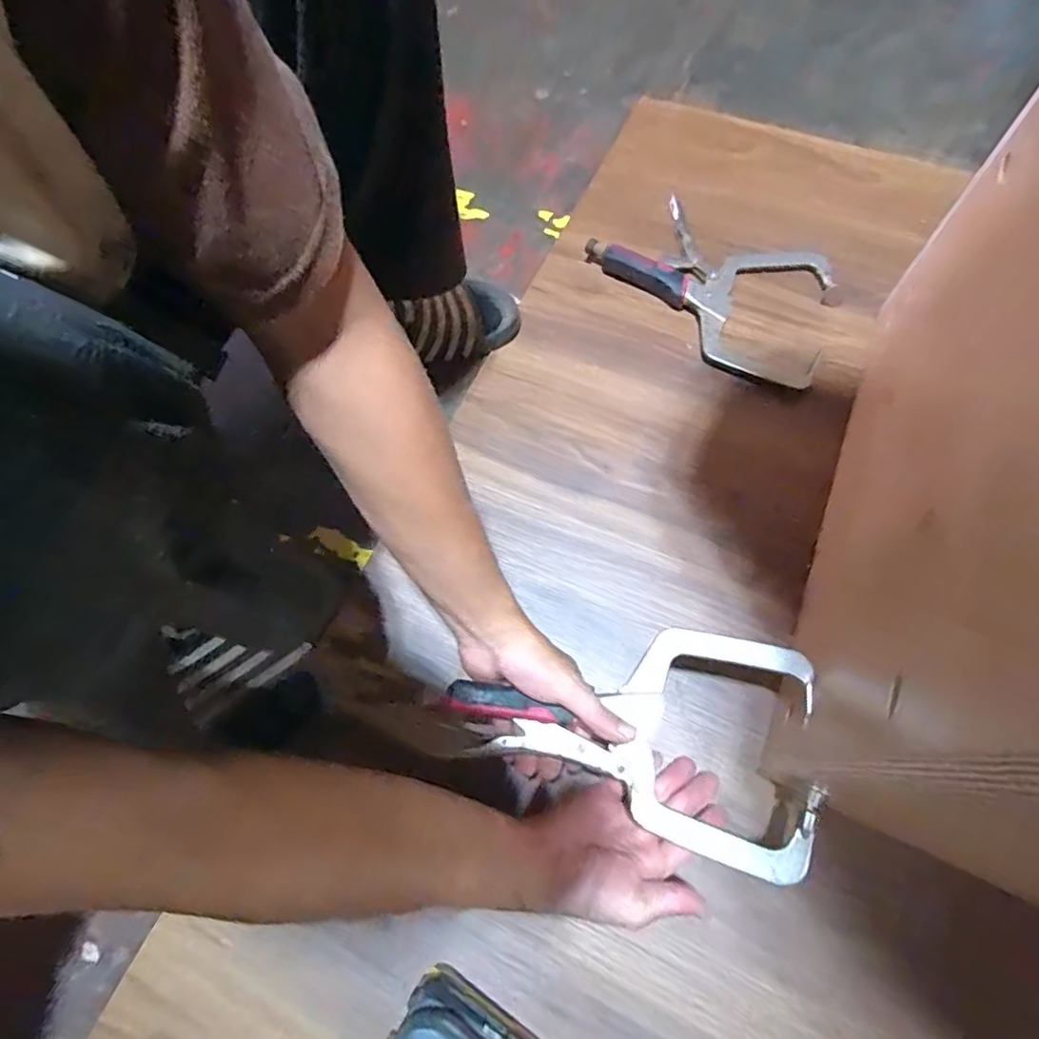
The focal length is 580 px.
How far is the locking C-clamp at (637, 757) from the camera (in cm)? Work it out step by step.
Edge pixels: (447, 686), (816, 834)
Actual span ≈ 30.5 cm
Apparent span = sqrt((816 - 447)^2 + (834 - 686)^2) = 398 px
Depth = focal length * actual span / apparent span = 580 * 30.5 / 398 = 44.4 cm
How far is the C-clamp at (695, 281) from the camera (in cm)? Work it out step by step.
Edge pixels: (585, 260), (819, 356)
Actual span ≈ 29.5 cm
Apparent span = sqrt((819 - 585)^2 + (356 - 260)^2) = 253 px
Depth = focal length * actual span / apparent span = 580 * 29.5 / 253 = 67.6 cm
